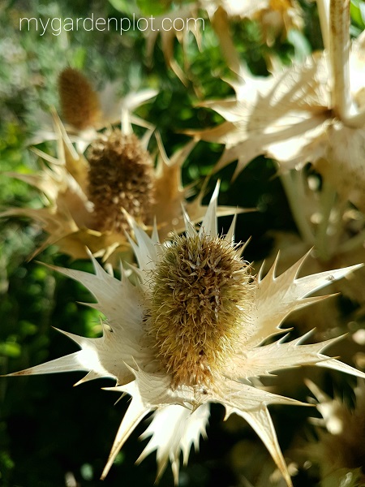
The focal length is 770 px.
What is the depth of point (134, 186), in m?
0.210
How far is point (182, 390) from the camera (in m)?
0.174
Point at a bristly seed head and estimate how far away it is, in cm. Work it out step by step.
Pixel: (198, 308)
Edges: (188, 384), (208, 236)
Apparent span = sqrt((208 - 188)^2 + (384 - 236)^2) = 149 px
True span ≈ 3.4 cm
Depth = focal length * true span / apparent span = 770 * 3.4 / 149 = 17.6 cm
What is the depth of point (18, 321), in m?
0.221
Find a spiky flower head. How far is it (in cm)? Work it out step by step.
Pixel: (119, 180)
Edges: (118, 129), (122, 230)
Apparent span = sqrt((122 - 118)^2 + (230 - 129)^2) = 101 px
True span ≈ 2.7 cm
Depth = focal length * true span / apparent span = 770 * 2.7 / 101 = 20.6 cm
